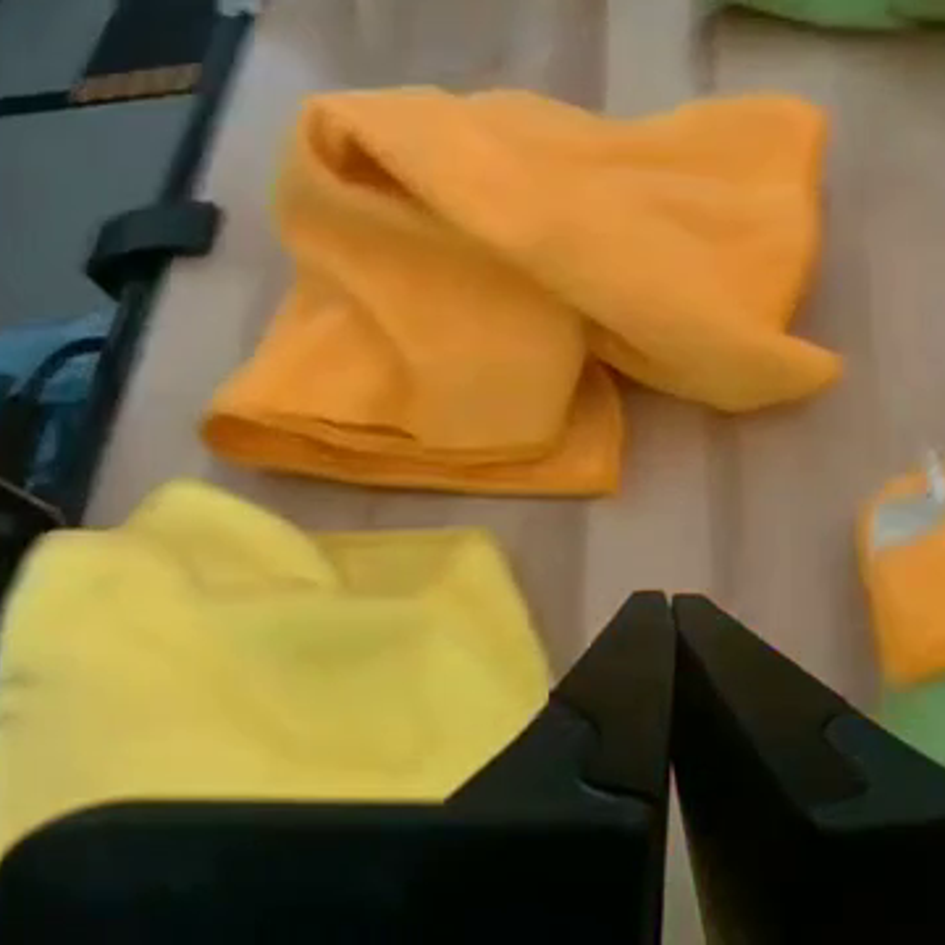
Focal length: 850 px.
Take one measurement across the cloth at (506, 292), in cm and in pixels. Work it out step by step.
True size ≈ 15.8 cm
Edge pixels: (295, 287), (799, 299)
Apparent size = √((799 - 295)² + (299 - 287)²) = 504 px
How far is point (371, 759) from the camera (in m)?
0.197
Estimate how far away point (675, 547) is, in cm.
25.1
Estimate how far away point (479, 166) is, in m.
0.227
